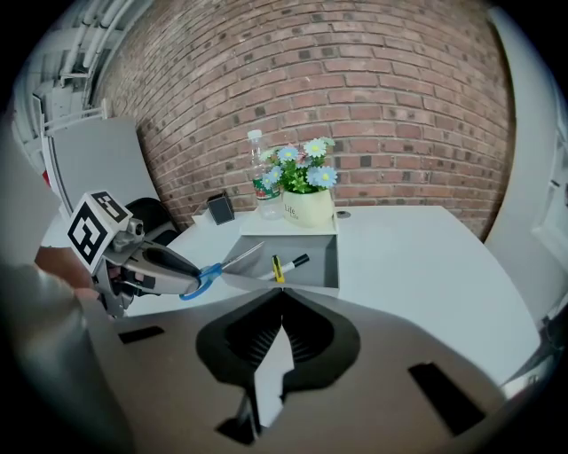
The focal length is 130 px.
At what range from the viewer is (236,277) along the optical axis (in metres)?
0.240

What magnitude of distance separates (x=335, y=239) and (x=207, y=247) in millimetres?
423

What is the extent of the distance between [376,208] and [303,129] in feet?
1.311

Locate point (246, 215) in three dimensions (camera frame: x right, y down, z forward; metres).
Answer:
(-0.181, -0.037, 0.606)

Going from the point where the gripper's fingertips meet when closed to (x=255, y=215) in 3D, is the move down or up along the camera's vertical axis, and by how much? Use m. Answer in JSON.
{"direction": "up", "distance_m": 0.077}

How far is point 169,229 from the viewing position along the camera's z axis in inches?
27.98

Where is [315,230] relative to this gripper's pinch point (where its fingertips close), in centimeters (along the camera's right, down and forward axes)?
(7.3, -3.7, 18.5)

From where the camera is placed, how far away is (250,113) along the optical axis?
1.357 feet

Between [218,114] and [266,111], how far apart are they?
0.700 feet

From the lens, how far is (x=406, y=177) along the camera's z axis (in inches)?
16.00

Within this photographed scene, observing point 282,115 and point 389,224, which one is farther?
point 282,115

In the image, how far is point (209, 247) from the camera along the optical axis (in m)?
0.436

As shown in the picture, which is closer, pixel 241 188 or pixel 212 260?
pixel 212 260

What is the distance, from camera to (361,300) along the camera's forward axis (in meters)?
0.206

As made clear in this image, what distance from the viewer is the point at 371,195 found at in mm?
485

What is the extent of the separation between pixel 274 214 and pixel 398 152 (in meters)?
0.504

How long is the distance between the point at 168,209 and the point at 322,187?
1.102 metres

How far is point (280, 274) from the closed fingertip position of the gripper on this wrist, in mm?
153

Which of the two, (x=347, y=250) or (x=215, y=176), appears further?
(x=215, y=176)

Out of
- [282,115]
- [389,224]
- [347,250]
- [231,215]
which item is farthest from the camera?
[231,215]

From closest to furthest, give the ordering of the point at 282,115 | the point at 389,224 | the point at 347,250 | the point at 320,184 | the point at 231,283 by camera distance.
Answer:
the point at 320,184
the point at 231,283
the point at 347,250
the point at 389,224
the point at 282,115

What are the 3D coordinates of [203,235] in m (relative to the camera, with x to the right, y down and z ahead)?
(-0.350, 0.050, 0.521)

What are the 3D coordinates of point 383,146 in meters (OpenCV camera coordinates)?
(0.355, -0.278, 0.379)

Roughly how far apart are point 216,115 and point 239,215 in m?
0.460

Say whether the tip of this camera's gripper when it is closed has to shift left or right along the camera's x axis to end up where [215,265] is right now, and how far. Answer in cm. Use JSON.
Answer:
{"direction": "left", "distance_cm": 10.1}

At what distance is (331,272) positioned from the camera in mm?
251

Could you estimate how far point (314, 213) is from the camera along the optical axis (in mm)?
283
